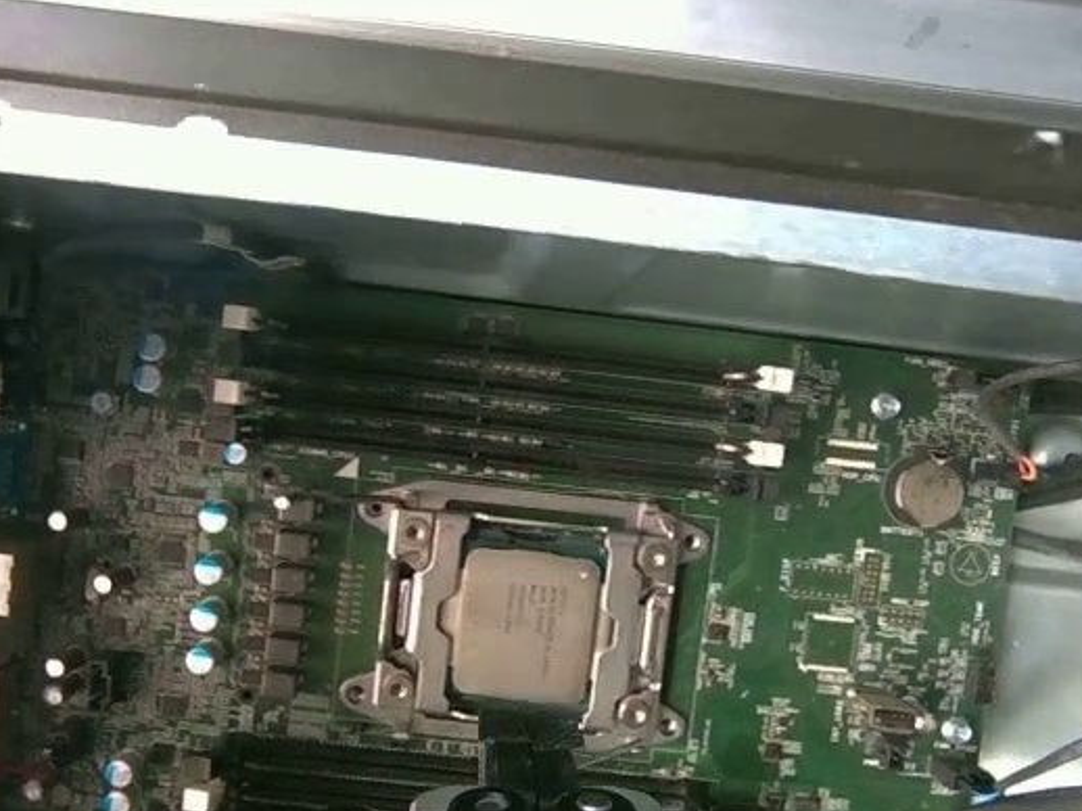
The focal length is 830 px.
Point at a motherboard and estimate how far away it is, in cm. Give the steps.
Position in the image: (345, 513)
Opposite edges: (44, 592), (1009, 530)
Span in the image = √((1009 - 44)² + (592 - 530)²) = 967 px
Actual span ≈ 29.1 cm
Distance from the camera = focal length × actual span / span in the image = 830 × 29.1 / 967 = 25.0 cm
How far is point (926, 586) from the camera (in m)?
0.249
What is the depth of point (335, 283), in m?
0.243
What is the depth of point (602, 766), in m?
0.249
